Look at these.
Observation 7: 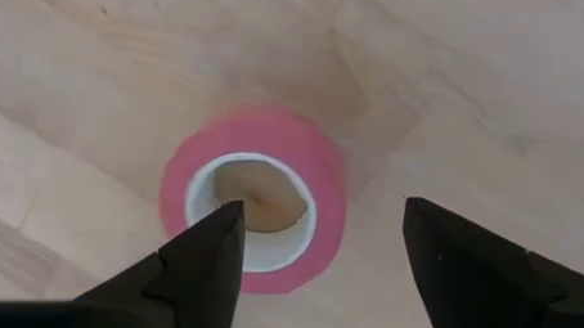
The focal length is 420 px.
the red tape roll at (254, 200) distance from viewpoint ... 16.4 centimeters
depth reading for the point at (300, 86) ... 14.8 centimeters
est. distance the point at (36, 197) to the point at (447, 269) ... 16.8 centimeters
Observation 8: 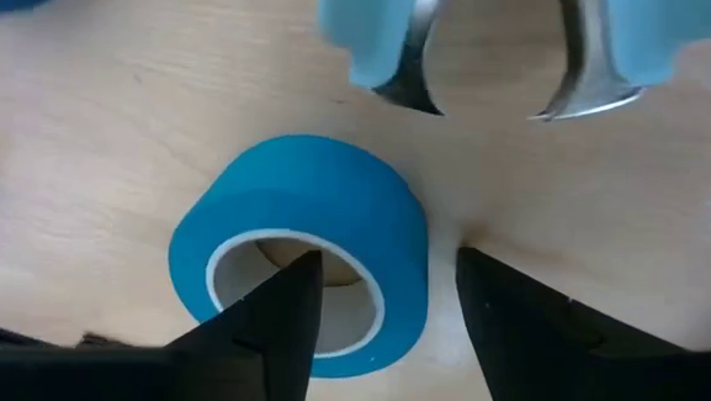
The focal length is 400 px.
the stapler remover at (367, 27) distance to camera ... 5.9 centimeters
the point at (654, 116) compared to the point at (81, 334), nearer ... the point at (654, 116)
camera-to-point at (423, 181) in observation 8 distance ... 10.4 centimeters
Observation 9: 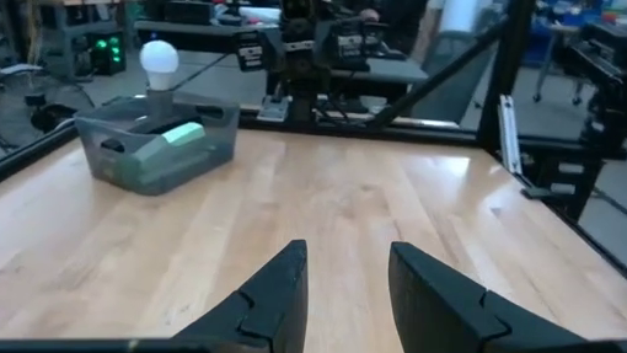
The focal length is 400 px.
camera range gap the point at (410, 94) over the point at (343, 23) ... 18.6 centimeters
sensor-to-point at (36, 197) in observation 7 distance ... 17.6 centimeters
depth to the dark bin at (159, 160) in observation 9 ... 48.3 centimeters
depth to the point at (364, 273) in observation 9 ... 38.6 centimeters
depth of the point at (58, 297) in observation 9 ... 32.0 centimeters
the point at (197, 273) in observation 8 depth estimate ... 9.6 centimeters
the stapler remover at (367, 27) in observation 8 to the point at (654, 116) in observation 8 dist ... 6.6 centimeters
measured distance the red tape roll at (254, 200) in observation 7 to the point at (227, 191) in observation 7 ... 1.1 centimeters
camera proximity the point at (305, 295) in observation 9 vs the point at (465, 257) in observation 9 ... the point at (305, 295) in observation 9
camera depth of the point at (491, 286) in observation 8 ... 8.5 centimeters
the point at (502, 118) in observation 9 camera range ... 72.2 centimeters
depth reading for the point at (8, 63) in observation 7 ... 15.9 centimeters
